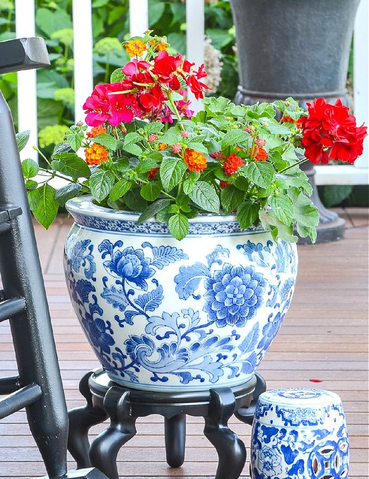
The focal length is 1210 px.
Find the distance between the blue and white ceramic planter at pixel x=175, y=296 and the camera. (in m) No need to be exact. 1.93 metres.
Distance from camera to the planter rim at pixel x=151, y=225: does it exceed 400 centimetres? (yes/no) No.
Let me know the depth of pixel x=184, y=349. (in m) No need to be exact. 1.96 metres.
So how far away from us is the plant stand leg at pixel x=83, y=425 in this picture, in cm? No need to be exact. 216 centimetres.
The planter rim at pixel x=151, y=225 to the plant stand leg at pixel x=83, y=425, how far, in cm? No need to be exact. 44 centimetres.
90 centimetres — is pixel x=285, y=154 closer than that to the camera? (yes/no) No.
